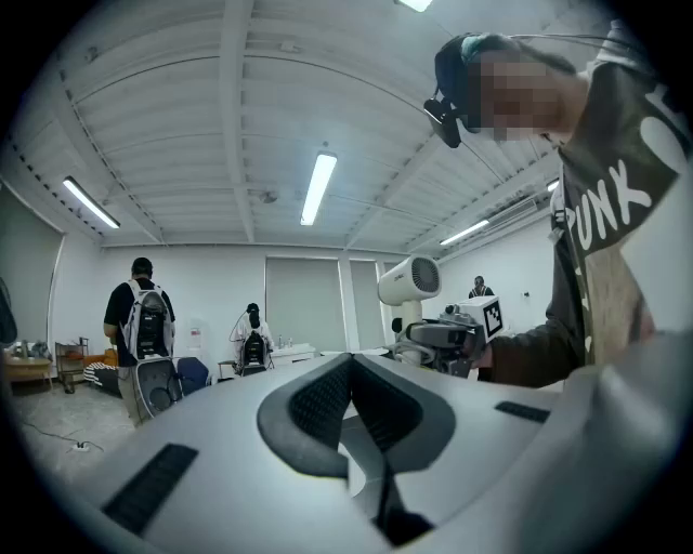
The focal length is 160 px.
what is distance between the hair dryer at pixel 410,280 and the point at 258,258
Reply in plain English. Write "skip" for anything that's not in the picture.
I'd say 3.33 metres.
